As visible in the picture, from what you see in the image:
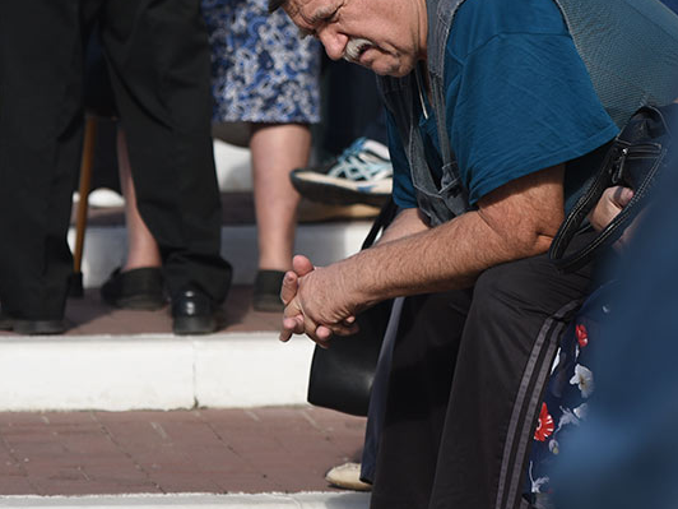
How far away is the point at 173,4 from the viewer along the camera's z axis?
1050cm

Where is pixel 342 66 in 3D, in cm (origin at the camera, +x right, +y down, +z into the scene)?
(1, -66, 1292)

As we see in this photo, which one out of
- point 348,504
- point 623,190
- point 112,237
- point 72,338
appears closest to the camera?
point 623,190

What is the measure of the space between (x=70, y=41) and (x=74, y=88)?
137 millimetres

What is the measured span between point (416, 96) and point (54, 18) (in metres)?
3.30

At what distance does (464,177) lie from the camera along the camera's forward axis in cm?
655

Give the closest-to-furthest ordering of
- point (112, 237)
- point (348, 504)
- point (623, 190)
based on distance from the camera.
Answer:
point (623, 190), point (348, 504), point (112, 237)

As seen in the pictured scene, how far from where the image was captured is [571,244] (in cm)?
647

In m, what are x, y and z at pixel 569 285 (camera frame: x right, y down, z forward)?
(0.42, 0.06, 6.72)

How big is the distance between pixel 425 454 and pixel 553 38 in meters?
1.28

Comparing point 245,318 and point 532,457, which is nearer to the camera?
point 532,457

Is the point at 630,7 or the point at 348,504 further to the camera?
the point at 348,504

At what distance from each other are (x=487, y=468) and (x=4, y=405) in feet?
11.0

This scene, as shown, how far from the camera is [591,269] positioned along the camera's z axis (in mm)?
6651

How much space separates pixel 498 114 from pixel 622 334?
3920 millimetres

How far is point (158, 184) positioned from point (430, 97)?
3782 millimetres

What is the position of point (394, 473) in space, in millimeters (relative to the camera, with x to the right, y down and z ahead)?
(110, 437, 7334)

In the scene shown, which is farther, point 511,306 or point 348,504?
point 348,504

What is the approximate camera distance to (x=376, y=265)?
263 inches

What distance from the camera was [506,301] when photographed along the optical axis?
6.68 meters

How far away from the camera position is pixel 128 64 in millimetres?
10567

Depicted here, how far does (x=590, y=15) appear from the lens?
6.56 metres

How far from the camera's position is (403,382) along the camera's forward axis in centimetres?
728
